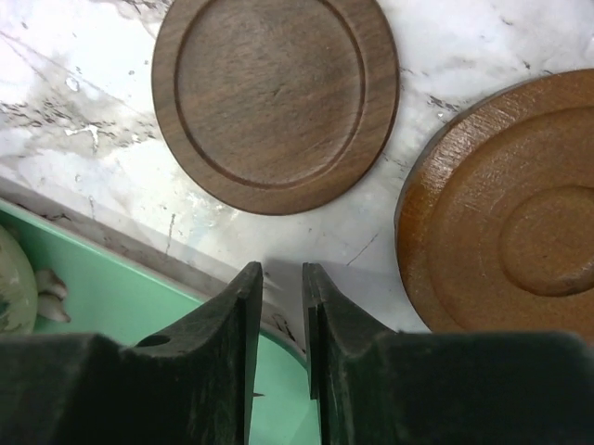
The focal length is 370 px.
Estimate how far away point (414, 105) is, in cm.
12.7
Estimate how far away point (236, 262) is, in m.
0.158
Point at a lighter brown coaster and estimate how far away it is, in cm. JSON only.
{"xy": [501, 222], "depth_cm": 12.6}
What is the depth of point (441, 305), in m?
0.137
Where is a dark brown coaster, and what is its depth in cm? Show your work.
Pixel: (276, 102)
Endpoints: (154, 108), (396, 108)
Span in the image = 396 - 154 = 242 px
Physical span ≈ 8.9 cm
Distance = focal length * physical span / span in the image = 370 * 8.9 / 242 = 13.6 cm
